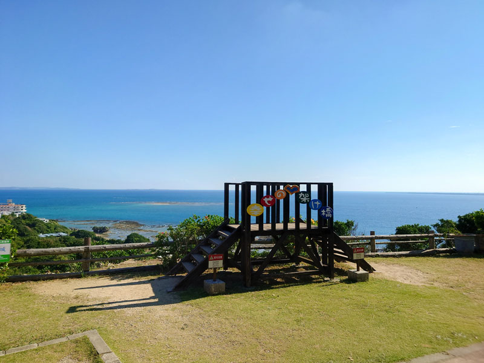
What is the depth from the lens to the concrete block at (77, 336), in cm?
453.1
